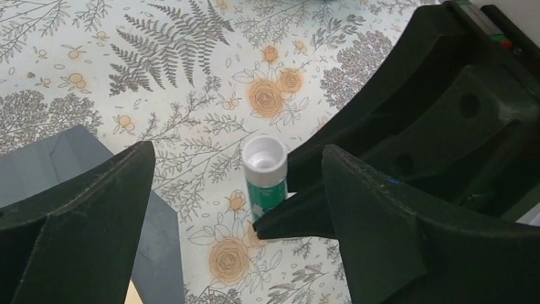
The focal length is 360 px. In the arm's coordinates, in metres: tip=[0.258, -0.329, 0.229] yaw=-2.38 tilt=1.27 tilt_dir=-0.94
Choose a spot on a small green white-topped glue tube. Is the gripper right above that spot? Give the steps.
Small green white-topped glue tube: at (264, 156)
Spot straight below the gripper: (234, 153)
Gap right in the picture ≈ 0.013 m
Gap up in the picture ≈ 0.000 m
Picture right, in the arm's axes = (cos(yaw), sin(yaw)) = (cos(-2.38), sin(-2.38)) = (-0.724, -0.690)
Picture up, in the arm's axes = (-sin(yaw), cos(yaw)) = (0.690, -0.724)
Move = gap right × picture right + gap up × picture up = 0.013 × (-0.724, -0.690) + 0.000 × (0.690, -0.724) = (-0.009, -0.009) m
New position = tip + move = (0.258, -0.329) + (-0.009, -0.009) = (0.249, -0.338) m
Length of the move = √((-0.009)² + (-0.009)²) = 0.013 m
Lined up (within 0.02 m)? 0.013 < 0.02, so yes
